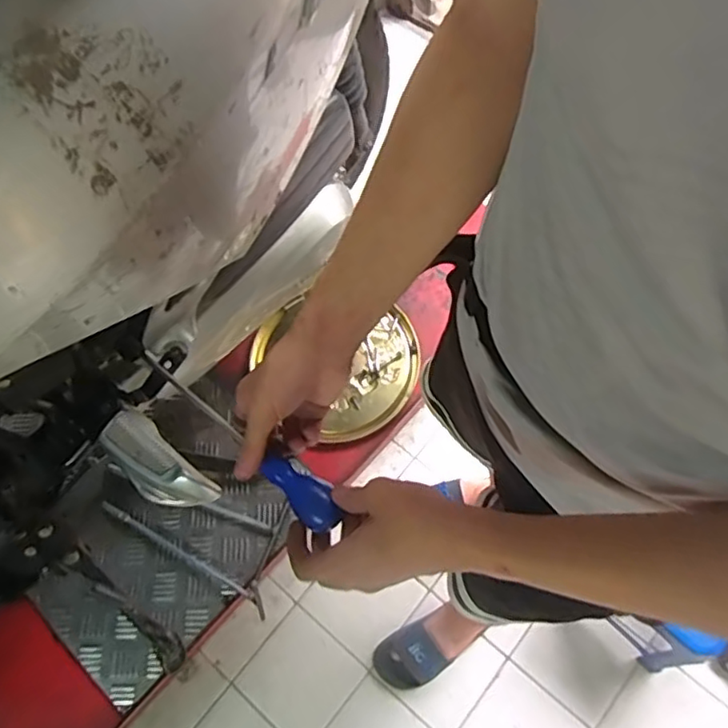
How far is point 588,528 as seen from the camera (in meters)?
0.353

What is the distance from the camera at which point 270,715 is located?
1.161m

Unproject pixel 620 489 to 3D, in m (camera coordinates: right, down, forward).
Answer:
(0.171, 0.083, 0.409)

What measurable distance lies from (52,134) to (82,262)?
0.261ft

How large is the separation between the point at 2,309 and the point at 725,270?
0.382 m

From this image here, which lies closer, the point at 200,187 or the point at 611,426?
the point at 611,426

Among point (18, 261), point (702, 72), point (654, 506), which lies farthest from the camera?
point (654, 506)

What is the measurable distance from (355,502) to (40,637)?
2.089ft

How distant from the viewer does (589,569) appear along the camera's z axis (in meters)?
0.333

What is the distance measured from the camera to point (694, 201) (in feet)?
0.710

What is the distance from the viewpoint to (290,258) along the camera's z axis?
0.694 m

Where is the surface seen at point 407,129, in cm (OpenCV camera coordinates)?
(2.8, -15.1, 39.4)

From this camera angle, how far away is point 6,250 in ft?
1.157

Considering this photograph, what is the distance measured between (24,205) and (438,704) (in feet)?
3.748

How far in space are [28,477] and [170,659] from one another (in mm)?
284

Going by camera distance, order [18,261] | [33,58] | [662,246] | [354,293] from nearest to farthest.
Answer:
[662,246], [33,58], [18,261], [354,293]

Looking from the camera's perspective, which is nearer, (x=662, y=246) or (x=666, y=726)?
(x=662, y=246)

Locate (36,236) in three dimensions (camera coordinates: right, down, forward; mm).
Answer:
(-190, -74, 356)

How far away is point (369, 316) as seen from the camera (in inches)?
18.30

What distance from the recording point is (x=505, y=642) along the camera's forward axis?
3.937 ft

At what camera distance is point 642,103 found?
207 mm

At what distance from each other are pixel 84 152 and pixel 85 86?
35mm
